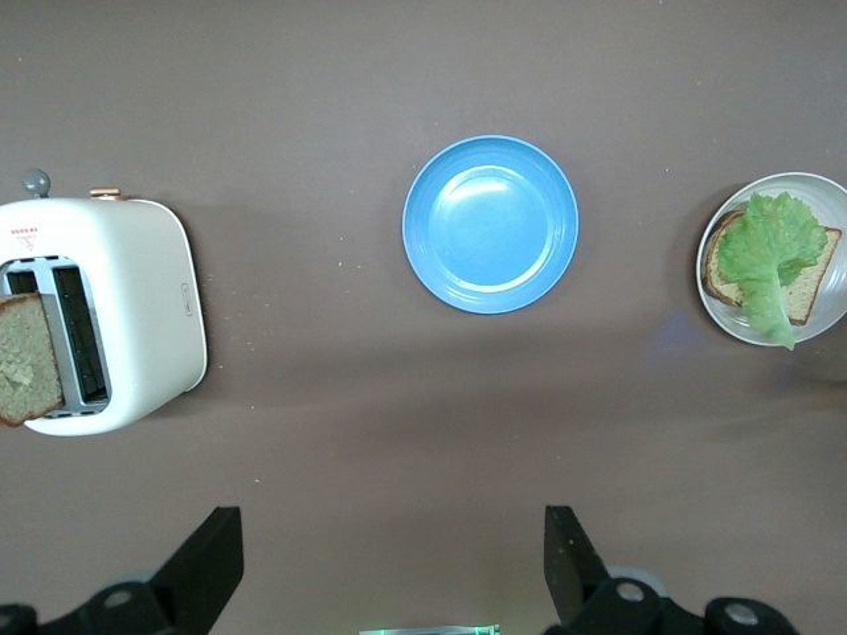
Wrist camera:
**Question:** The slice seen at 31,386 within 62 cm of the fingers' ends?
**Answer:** yes

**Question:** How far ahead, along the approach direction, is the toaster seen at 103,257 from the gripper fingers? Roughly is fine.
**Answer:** roughly 0.30 m

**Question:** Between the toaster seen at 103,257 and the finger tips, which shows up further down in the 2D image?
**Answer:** the finger tips

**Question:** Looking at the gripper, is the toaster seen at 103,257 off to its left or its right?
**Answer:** left

